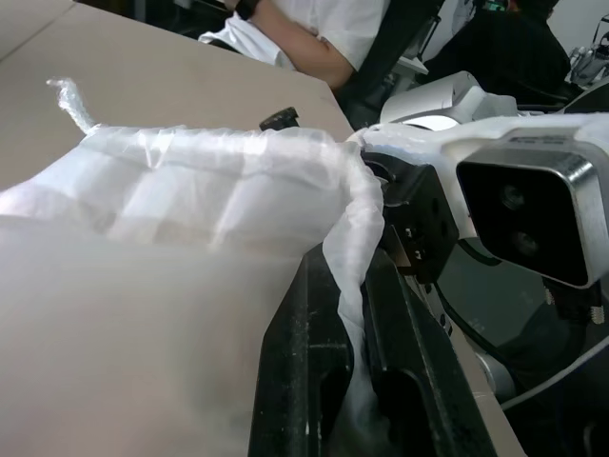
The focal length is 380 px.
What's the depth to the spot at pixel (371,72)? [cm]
92.0
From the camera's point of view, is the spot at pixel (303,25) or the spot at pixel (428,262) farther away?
spot at pixel (303,25)
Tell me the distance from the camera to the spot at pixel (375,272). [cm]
7.2
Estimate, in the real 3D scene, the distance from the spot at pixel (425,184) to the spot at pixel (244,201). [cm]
6.1
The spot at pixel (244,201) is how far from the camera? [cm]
11.6
